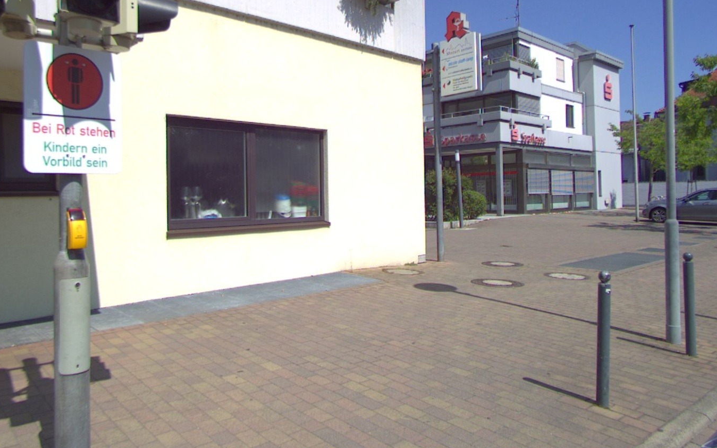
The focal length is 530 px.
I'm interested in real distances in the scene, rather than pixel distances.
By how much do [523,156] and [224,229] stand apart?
2309 cm

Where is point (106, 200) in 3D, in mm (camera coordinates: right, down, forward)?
(-3046, -271, 6069)

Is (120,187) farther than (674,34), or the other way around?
(120,187)

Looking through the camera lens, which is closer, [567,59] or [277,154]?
[277,154]

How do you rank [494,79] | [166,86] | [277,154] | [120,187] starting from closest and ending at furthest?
[120,187] → [166,86] → [277,154] → [494,79]

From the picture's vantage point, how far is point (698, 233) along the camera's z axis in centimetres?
1828

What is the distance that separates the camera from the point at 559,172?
30.3 meters

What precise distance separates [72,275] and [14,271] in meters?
0.61

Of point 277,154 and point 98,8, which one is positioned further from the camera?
point 277,154

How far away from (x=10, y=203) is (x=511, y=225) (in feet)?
62.2

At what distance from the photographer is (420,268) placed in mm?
9651

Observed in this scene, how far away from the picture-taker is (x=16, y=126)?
5.44m

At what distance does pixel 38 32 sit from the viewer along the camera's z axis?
224 centimetres

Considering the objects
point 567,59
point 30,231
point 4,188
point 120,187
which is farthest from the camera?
point 567,59

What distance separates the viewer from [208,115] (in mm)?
7046

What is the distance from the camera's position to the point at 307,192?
8.70 metres

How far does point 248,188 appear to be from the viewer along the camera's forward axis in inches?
302

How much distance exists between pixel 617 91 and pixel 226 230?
116ft

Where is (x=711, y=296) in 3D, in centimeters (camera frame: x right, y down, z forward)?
(472, 92, 785)

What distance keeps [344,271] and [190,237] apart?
111 inches

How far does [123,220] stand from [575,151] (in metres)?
30.4

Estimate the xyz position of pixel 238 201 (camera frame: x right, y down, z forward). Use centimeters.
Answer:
(-179, -32, 770)

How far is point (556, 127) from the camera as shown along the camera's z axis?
103ft
